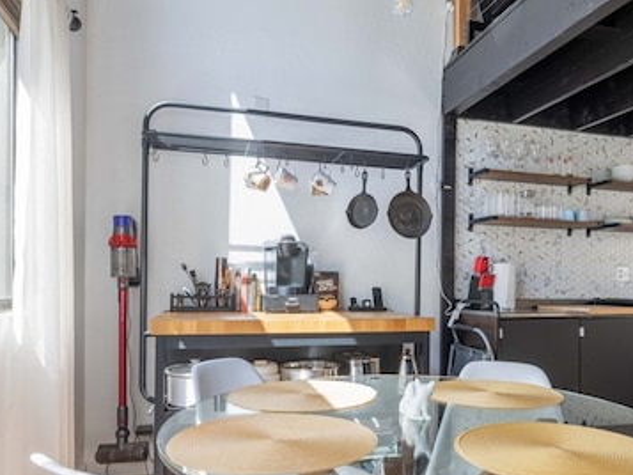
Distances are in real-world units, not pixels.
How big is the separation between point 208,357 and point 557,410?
1.90 metres

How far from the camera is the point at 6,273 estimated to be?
2.44 meters

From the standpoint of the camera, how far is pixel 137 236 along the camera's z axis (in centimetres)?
326

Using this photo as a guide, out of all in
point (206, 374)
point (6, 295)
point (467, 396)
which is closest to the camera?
point (467, 396)

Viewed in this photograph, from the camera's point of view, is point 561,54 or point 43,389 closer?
point 43,389

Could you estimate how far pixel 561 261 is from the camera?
3.92 m

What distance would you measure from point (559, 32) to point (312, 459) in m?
2.38

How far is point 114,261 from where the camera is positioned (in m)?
3.02

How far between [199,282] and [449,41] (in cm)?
246

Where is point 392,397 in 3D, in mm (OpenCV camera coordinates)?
(257, 534, 1676)

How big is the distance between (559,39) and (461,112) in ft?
3.86

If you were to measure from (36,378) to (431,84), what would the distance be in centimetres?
305

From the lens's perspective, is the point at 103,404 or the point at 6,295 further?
the point at 103,404

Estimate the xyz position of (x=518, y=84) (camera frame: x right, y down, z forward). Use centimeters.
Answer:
(147, -110, 375)

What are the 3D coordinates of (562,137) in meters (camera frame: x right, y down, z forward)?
(1.98, -0.80, 4.07)

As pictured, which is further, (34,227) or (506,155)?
(506,155)

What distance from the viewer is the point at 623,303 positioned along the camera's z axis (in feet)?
11.9

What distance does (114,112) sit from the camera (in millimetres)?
3386

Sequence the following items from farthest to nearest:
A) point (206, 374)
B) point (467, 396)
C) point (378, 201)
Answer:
point (378, 201), point (206, 374), point (467, 396)

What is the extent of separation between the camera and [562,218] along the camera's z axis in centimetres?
382

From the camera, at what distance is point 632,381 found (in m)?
3.20

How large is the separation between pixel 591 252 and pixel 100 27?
12.3 feet

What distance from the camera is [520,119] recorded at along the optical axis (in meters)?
3.82
